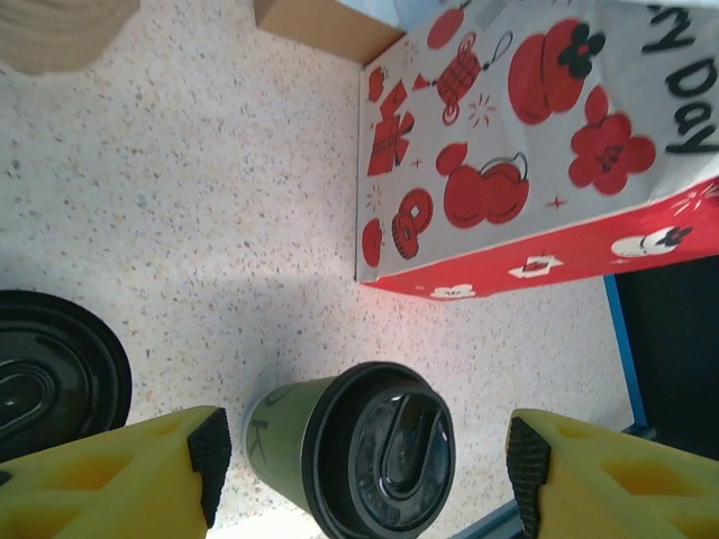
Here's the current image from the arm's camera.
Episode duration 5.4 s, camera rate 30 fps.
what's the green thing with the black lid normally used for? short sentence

It's a cup normally used for holding a drink.

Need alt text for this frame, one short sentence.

Yellow gripper fingers above a speckled surface with a lidded cup and a decorated box.

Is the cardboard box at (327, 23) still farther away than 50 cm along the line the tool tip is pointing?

No

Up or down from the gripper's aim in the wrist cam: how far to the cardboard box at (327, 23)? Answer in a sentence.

Viewed through the wrist-mounted camera, the cardboard box at (327, 23) is displaced vertically from the gripper's boresight by 9.1 cm up.

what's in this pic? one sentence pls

A speckled surface seen from a gripper with yellow fingers, with a green cup with a black lid, another round black lid at the left, and a white and red box covered in red drawings.

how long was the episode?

5.4 s

